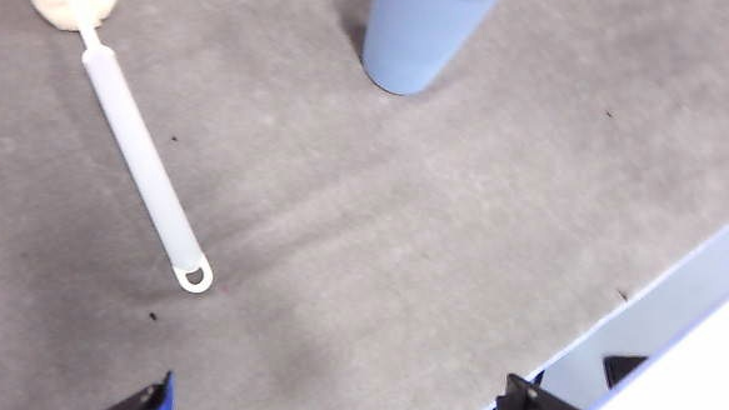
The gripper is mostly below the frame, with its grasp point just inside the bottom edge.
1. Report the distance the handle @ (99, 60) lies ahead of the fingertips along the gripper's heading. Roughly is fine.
10 inches
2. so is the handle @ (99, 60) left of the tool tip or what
yes
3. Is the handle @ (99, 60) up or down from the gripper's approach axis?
up
